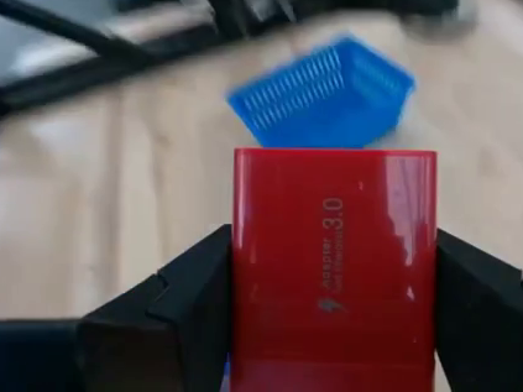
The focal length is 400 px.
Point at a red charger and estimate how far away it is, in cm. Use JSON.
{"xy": [336, 212], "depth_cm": 8.5}
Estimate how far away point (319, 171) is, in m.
0.09
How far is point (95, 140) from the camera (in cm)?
49.0
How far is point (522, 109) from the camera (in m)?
0.39
